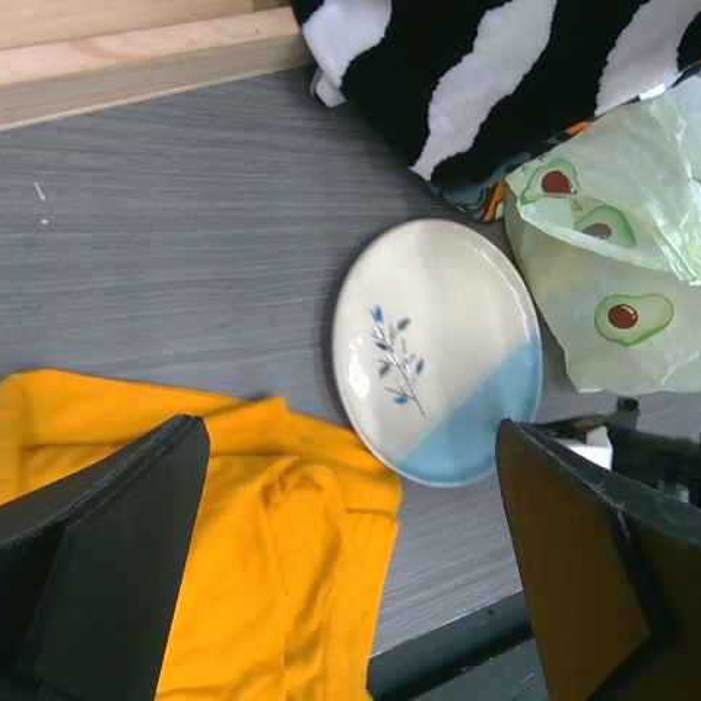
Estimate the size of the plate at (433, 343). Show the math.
Physical size ≈ 21.0 cm
Opposite edges: (437, 219), (437, 487)
Size in pixels = 487 - 219 = 268 px
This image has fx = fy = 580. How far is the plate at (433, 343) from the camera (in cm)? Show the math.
Distance from the camera = focal length * physical size / size in pixels = 580 * 21.0 / 268 = 45.4 cm
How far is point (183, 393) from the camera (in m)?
0.349
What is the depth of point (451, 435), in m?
0.458
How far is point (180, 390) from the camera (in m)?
0.349
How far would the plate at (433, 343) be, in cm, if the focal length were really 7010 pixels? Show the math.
Distance from the camera = focal length * physical size / size in pixels = 7010 * 21.0 / 268 = 549.3 cm
